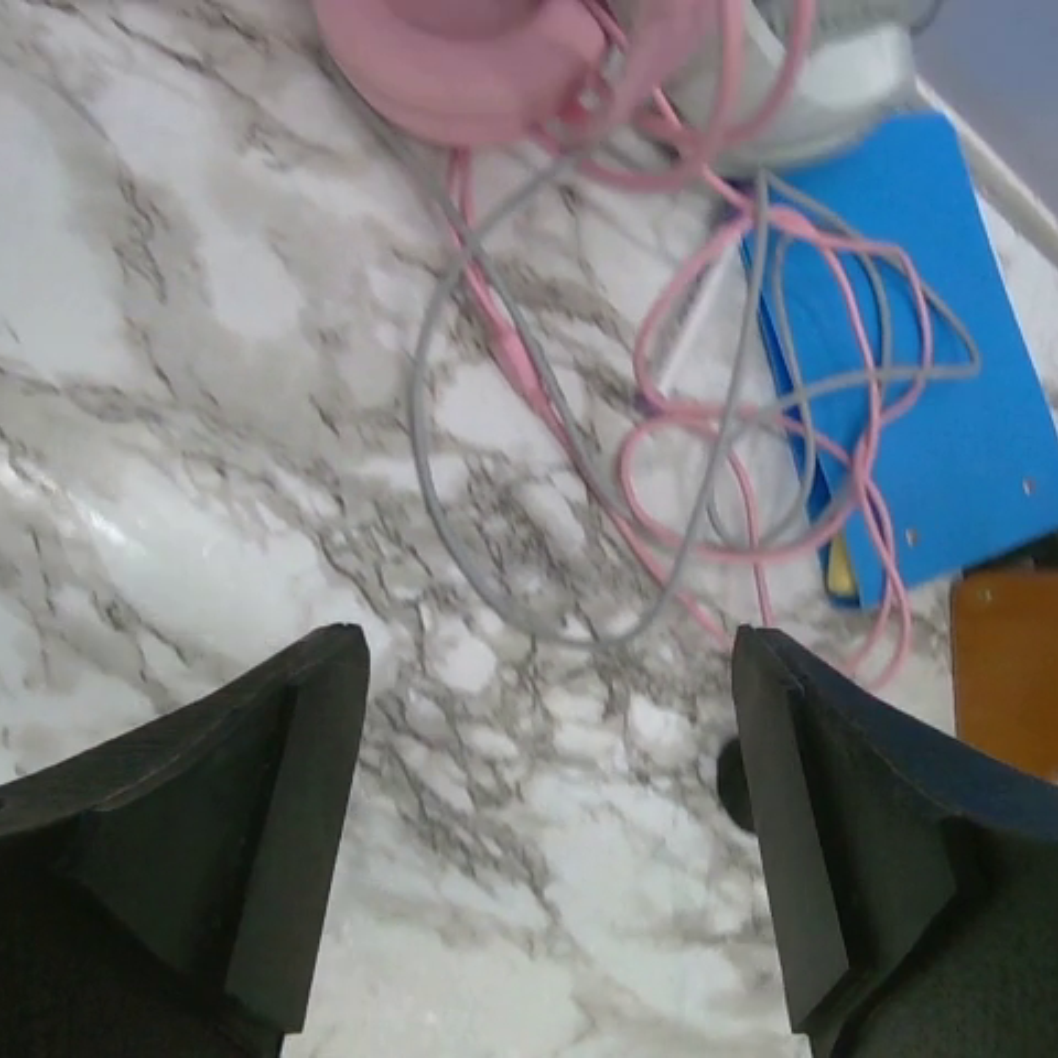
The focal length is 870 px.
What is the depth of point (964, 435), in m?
0.426
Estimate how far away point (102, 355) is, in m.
0.276
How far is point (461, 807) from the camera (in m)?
0.322
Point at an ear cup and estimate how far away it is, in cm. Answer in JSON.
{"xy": [461, 71], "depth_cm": 27.8}
